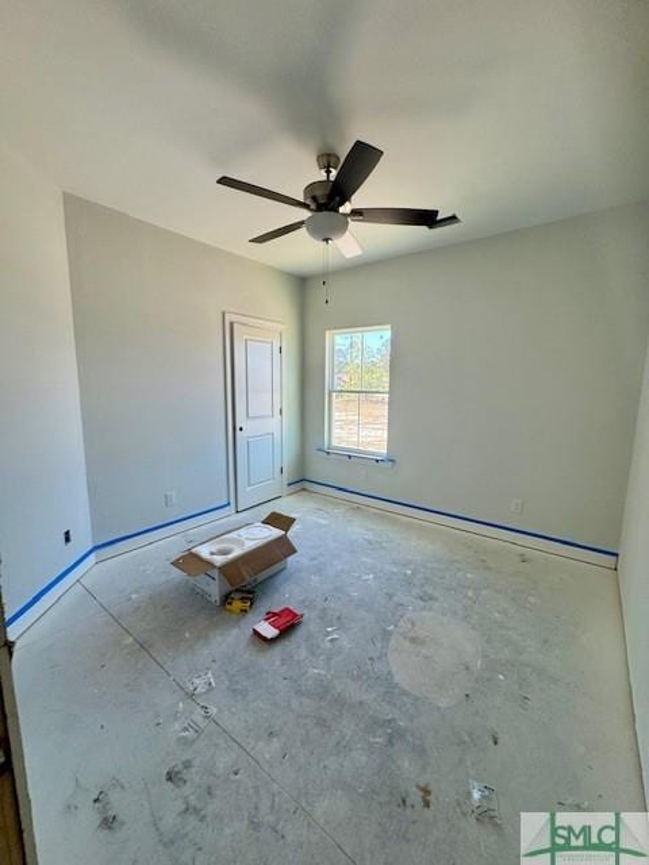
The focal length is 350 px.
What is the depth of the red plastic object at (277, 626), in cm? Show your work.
Opposite edges: (256, 636), (295, 610)
Physical size ≈ 27.0 cm
Apparent size = √((295 - 256)² + (636 - 610)²) = 47 px
Depth = focal length × physical size / apparent size = 350 × 27.0 / 47 = 201.1 cm
